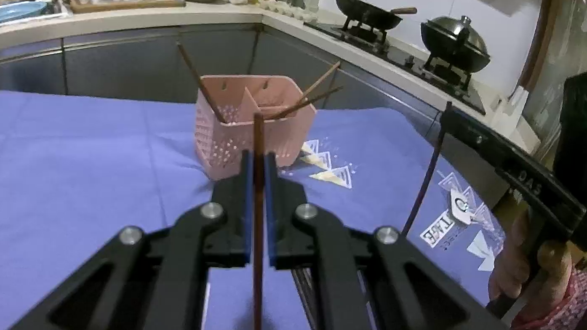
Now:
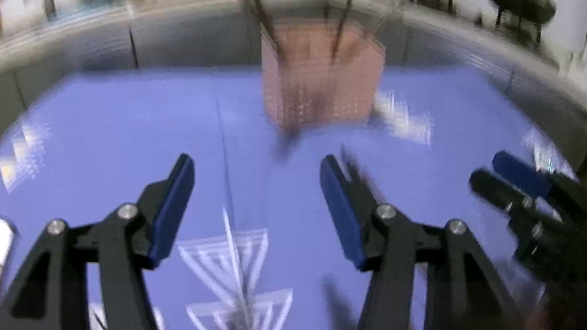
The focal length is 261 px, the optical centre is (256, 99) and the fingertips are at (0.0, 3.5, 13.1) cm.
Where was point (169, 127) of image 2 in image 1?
[101, 162]
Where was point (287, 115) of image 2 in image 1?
[216, 160]
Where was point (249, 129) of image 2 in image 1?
[179, 168]
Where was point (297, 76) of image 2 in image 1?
[228, 128]
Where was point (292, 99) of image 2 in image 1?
[221, 147]
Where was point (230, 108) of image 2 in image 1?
[160, 143]
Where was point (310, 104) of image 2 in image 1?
[238, 151]
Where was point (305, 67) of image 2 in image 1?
[236, 120]
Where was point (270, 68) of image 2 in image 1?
[203, 112]
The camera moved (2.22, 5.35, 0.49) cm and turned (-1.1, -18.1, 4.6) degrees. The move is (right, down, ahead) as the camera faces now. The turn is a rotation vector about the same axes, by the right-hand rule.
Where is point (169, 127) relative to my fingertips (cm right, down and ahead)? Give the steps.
Same point in image 1: (101, 162)
Lens distortion: too large to triangulate
Depth by eye ≈ 35.1 cm
Right of the camera ≈ -12.4 cm
Down from the camera ≈ 3.9 cm
Offset = (right, down, depth) - fingertips = (-12.4, 3.9, 35.1) - (0.0, 3.5, 13.1) = (-12.4, 0.4, 22.0) cm
Is that point where the fingertips would close? no
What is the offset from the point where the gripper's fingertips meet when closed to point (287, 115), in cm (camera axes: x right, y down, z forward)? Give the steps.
Same point in image 1: (216, 160)
Lens distortion: small
Corrected for the turn = (216, 160) rotated by (1.1, 18.1, -4.6) degrees = (304, 155)
Disparity in y = 155 - 115 = 40 px
Pixels from centre = 155 - 99 = 56 px
Depth = (focal length · move down - pixels from centre · move ahead) / disparity = (261 · 5.35 - 56 · 0.49) / 40 = (1396.35 - 27.44) / 40 = 1368.91 / 40 = 34.2 cm
Right of the camera = (x - centre x) · depth / focal length = (287 - 256) · 34.2 / 261 = 4.1 cm
Down from the camera = (y - centre y) · depth / focal length = (115 - 99) · 34.2 / 261 = 2.1 cm
Offset = (right, down, depth) - fingertips = (4.1, 2.1, 34.2) - (0.0, 3.5, 13.1) = (4.1, -1.4, 21.1) cm
Is that point where the fingertips would close? no
